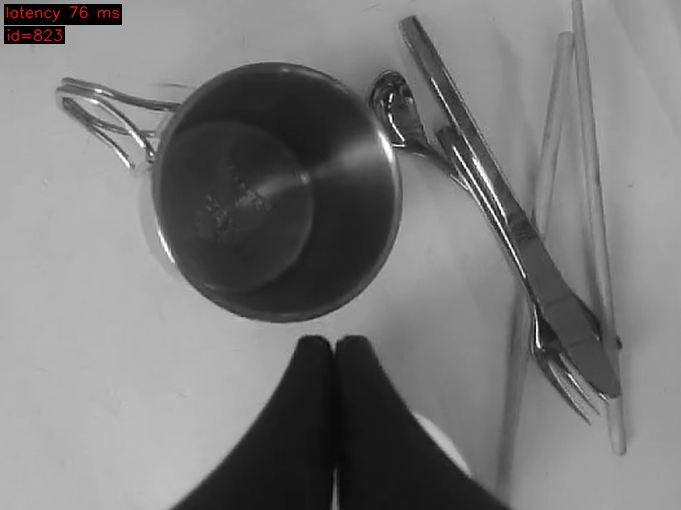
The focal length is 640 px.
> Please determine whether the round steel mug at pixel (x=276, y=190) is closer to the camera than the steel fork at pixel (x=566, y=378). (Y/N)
Y
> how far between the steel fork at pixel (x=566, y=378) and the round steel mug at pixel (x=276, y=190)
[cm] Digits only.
17.7
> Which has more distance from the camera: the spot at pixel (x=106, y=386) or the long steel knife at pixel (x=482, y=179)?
long steel knife at pixel (x=482, y=179)
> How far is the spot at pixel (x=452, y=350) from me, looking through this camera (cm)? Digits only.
31.5
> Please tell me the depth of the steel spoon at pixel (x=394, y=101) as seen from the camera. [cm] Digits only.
29.8
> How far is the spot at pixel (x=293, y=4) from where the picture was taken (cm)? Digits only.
29.3
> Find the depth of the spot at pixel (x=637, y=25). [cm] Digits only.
37.7
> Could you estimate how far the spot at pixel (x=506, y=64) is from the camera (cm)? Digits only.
33.5
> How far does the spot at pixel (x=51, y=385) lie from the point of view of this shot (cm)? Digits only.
24.8
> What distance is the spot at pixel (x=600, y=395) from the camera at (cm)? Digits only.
33.5
